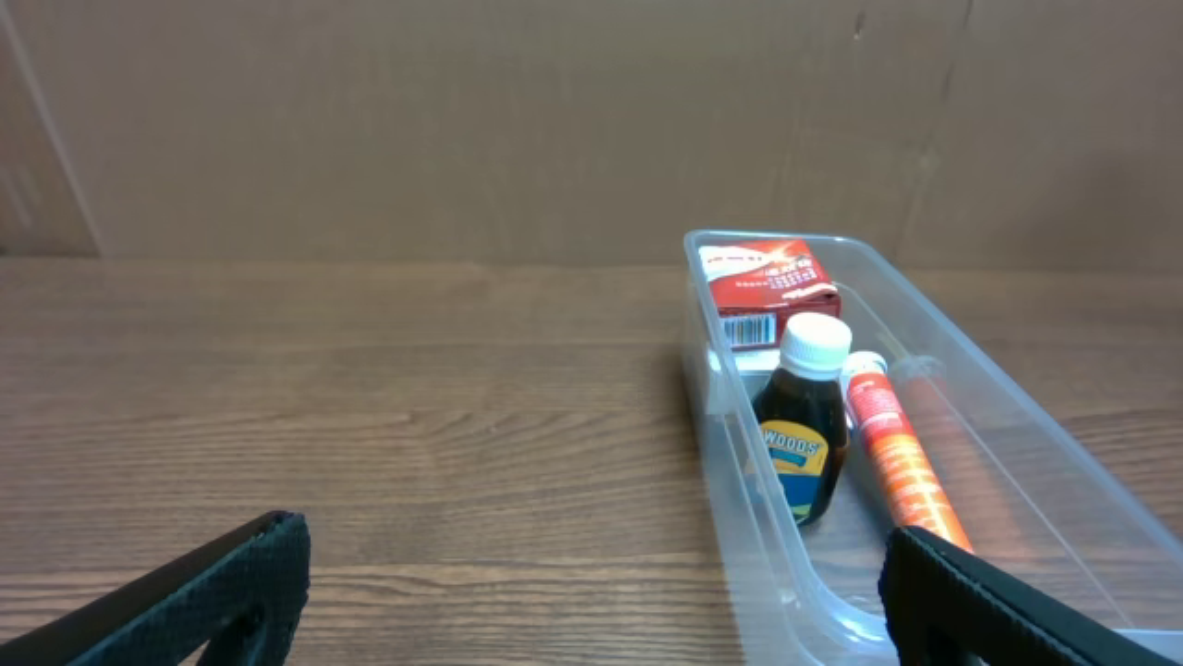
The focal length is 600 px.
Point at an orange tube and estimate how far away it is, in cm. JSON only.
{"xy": [910, 483], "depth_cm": 30.4}
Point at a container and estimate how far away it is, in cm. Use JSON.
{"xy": [1111, 552], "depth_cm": 20.9}
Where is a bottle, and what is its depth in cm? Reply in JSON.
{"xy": [799, 409], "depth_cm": 28.5}
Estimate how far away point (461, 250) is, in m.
0.599
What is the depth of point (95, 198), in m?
0.549
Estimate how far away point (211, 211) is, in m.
0.563
